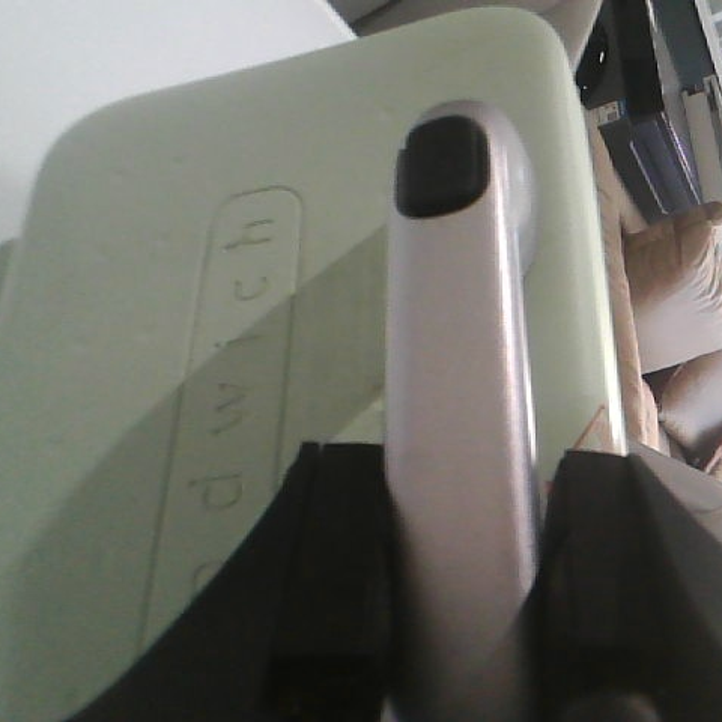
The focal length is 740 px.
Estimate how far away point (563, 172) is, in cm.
15.0
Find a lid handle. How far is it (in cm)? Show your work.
Position in the image: (455, 378)
Edge pixels: (386, 413), (532, 409)
Size in the image = √((532 − 386)² + (413 − 409)²) = 146 px
Actual size ≈ 2.0 cm
Depth = focal length × actual size ÷ size in the image = 740 × 2.0 ÷ 146 = 10.1 cm
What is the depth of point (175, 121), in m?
0.188
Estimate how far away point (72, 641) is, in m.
0.143
